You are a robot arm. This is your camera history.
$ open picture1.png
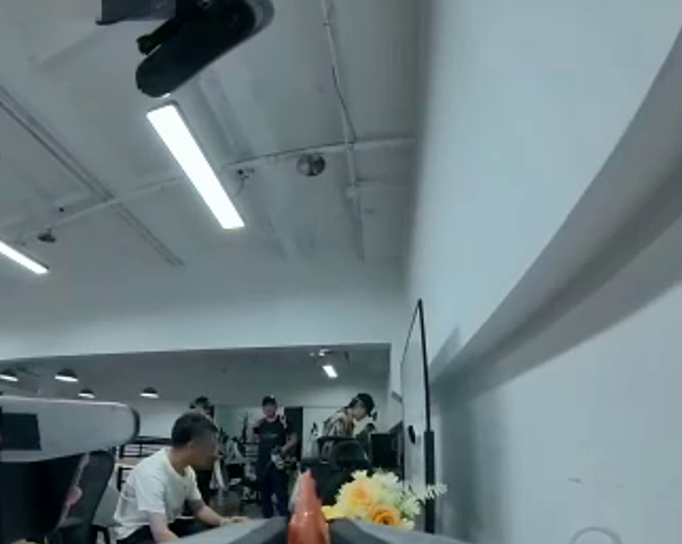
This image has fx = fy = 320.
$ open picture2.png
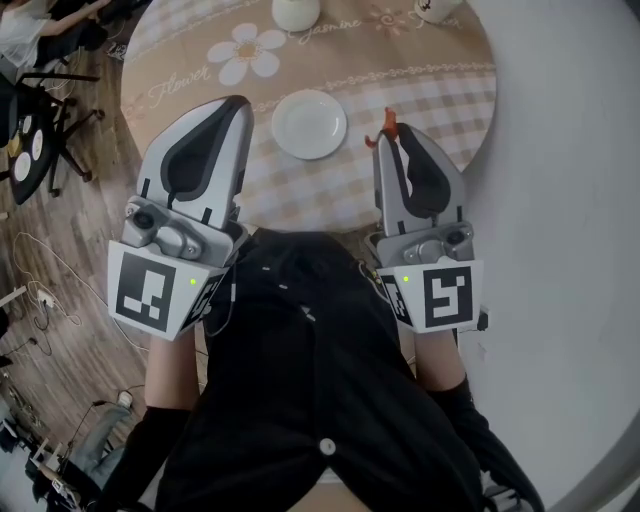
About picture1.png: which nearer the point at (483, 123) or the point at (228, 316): The point at (483, 123)
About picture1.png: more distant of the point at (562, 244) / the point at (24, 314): The point at (24, 314)
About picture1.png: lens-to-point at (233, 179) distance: 272 cm
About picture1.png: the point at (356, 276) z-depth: 361 cm
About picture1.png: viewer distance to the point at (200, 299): 377 cm
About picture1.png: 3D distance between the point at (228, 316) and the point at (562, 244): 353 cm
